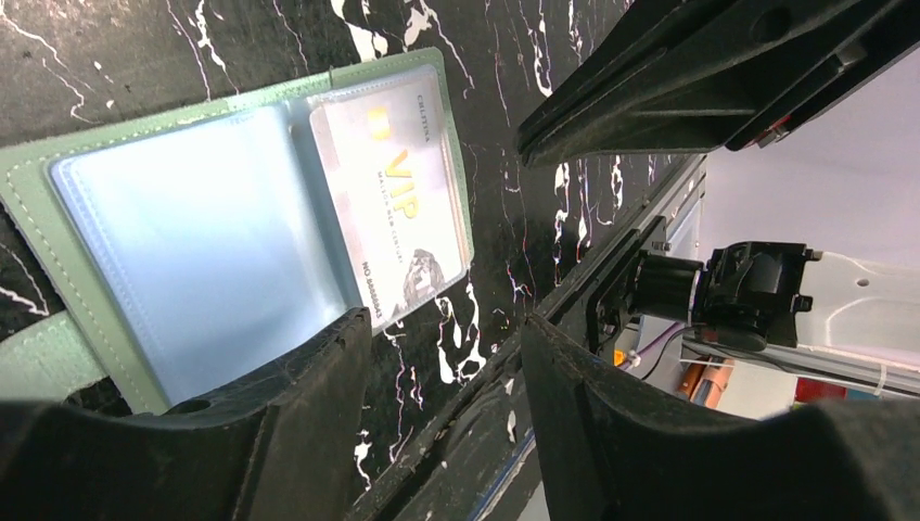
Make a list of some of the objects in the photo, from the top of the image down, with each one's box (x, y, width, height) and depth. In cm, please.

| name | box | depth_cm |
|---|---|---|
| green wallet | [0, 49, 473, 365] | 13.3 |
| white VIP card | [310, 67, 160, 263] | 17.4 |

